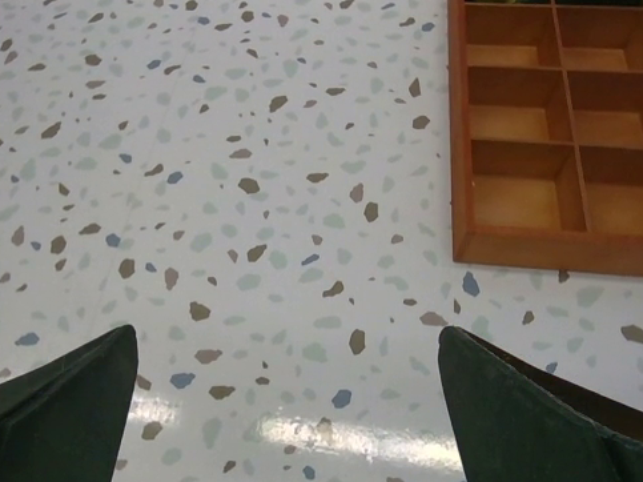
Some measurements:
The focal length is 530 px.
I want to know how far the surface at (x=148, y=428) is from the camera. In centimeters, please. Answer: 36.8
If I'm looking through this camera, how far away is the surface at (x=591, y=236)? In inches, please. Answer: 15.3
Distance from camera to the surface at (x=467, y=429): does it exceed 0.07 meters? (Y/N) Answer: Y
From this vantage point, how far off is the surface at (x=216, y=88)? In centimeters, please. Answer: 54.1
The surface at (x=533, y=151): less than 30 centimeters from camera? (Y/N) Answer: N
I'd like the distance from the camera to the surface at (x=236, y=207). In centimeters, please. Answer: 46.6
